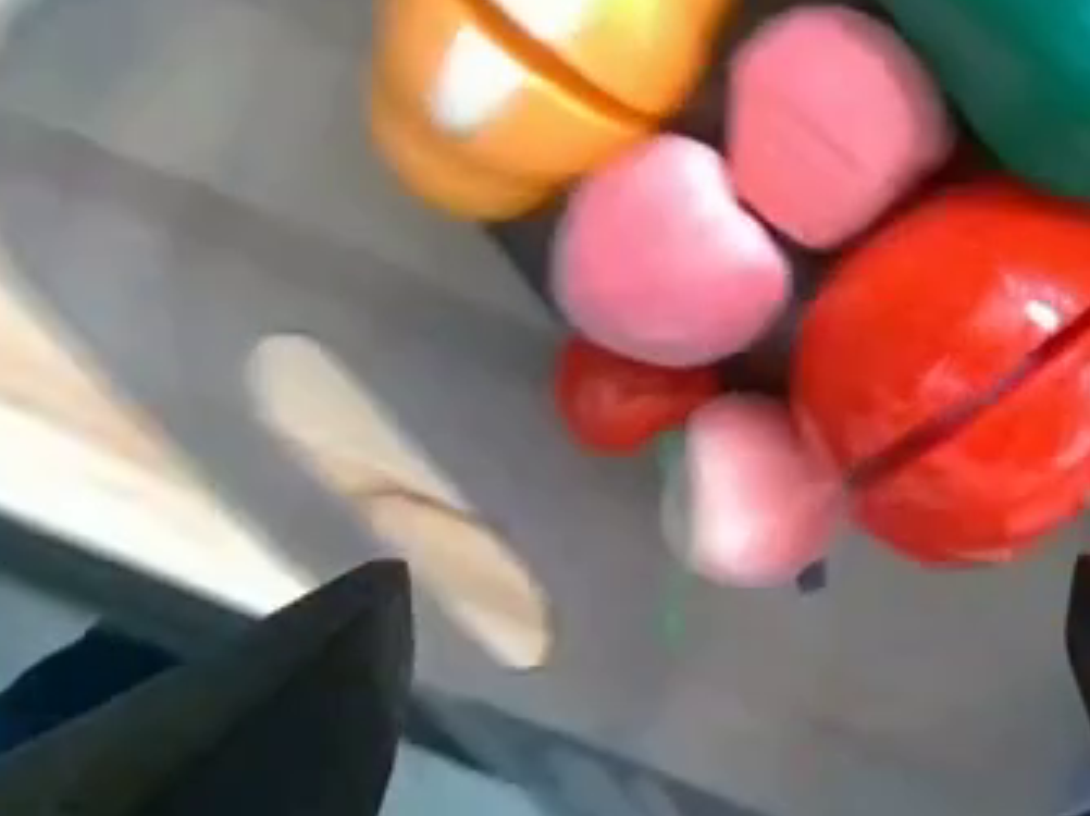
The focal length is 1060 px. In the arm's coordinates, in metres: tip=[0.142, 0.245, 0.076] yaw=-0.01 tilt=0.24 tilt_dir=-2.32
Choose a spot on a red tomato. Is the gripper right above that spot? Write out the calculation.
Red tomato: at (993, 367)
Going straight down, the gripper lands at: (790, 330)
Error right in the picture ≈ 0.026 m
Error up in the picture ≈ 0.010 m (as if seen from straight overhead; perspective puts the point's pixel below the landing spot)
Picture right, in the arm's axes = (cos(yaw), sin(yaw)) = (cos(-0.01), sin(-0.01)) = (1.000, -0.010)
Picture up, in the arm's axes = (-sin(yaw), cos(yaw)) = (0.010, 1.000)
Move = error right × picture right + error up × picture up = 0.026 × (1.000, -0.010) + 0.010 × (0.010, 1.000) = (0.026, 0.010) m
Target = tip + move = (0.142, 0.245) + (0.026, 0.010) = (0.168, 0.255) m
Distance to move = √(0.026² + 0.010²) = 0.028 m
Lined up (within 0.02 m)? 0.028 ≥ 0.02, so no
